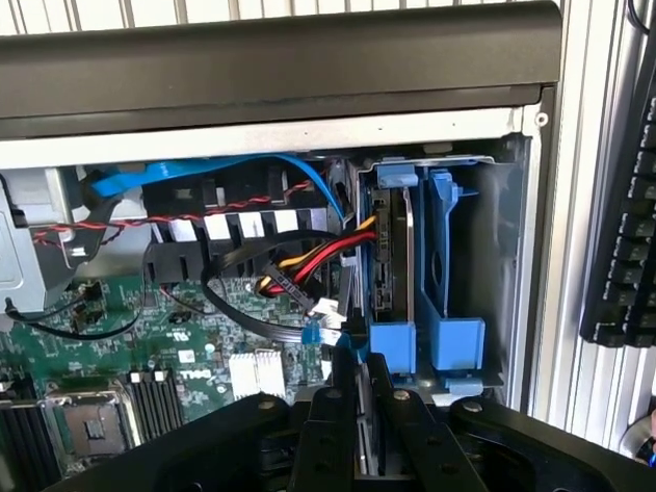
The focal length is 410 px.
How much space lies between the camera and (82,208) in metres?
0.189

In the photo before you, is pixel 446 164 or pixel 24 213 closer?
pixel 446 164

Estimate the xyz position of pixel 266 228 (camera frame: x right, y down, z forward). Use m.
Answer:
(-0.036, -0.010, 0.244)

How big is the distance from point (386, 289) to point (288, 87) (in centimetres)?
10.0

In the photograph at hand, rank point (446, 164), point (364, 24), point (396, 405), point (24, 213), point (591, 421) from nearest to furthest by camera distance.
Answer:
point (396, 405)
point (364, 24)
point (446, 164)
point (24, 213)
point (591, 421)

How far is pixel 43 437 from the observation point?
373 millimetres

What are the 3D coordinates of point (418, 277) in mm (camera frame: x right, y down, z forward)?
(52, 18, 234)

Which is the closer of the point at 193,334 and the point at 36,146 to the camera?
the point at 36,146

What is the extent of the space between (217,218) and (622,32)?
332 mm

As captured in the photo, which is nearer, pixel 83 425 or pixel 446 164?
pixel 446 164

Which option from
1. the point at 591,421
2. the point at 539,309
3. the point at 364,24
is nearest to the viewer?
the point at 364,24

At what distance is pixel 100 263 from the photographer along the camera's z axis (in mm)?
339

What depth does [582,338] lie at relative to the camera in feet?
1.209

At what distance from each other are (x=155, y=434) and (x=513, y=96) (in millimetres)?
393

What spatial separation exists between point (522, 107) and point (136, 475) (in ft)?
0.549

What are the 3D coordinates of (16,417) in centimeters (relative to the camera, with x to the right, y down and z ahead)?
(-28.3, 15.6, 36.5)

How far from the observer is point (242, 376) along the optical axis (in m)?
0.353

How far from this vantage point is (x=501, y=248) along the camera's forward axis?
205mm

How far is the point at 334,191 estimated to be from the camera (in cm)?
23.6

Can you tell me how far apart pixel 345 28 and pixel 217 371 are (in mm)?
302

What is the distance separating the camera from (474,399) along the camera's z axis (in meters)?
0.106

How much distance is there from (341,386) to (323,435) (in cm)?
2.8

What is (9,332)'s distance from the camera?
13.67 inches
